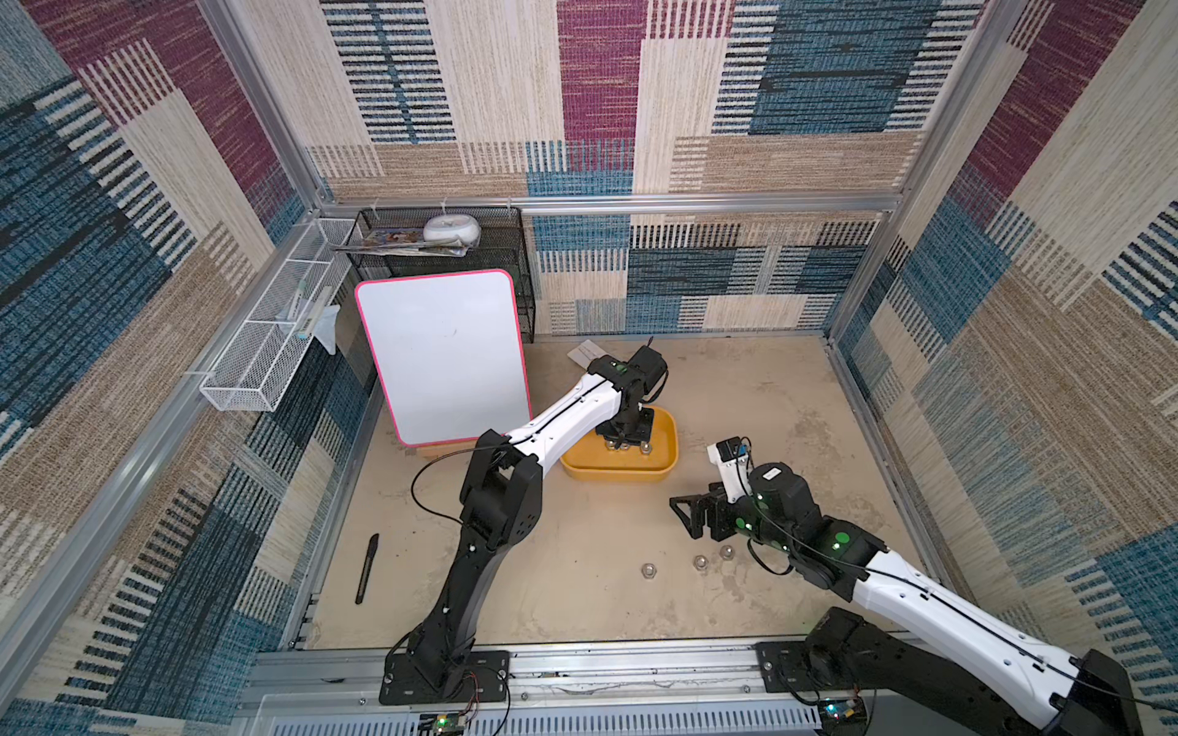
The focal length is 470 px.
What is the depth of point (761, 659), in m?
0.76
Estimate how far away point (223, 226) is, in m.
0.72
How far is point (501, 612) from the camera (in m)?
0.81
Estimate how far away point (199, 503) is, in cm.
66.7
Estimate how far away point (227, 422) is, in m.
0.72
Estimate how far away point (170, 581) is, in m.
0.62
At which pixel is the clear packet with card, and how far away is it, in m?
(583, 355), 1.180 m
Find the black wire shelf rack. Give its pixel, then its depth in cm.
(503, 228), 97.1 cm
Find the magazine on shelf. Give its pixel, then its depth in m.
(395, 240), 0.934 m
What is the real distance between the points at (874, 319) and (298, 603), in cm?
136.1
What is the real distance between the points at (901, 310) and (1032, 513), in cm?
46.1
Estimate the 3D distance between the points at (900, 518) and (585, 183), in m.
0.92
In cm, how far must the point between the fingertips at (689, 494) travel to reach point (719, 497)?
10.5
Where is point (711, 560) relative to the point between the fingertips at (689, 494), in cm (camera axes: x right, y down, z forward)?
5.5, 14.2, 7.6
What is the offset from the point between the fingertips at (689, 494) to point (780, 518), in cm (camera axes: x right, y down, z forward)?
7.8, -1.5, -19.0
